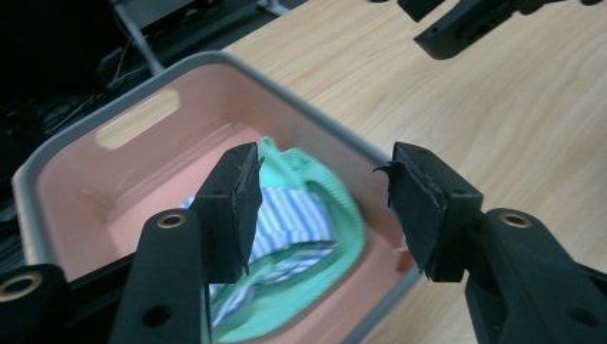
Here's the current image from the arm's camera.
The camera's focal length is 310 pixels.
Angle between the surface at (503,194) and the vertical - 90°
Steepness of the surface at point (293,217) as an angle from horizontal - 3°
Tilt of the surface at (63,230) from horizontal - 87°
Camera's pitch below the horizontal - 53°
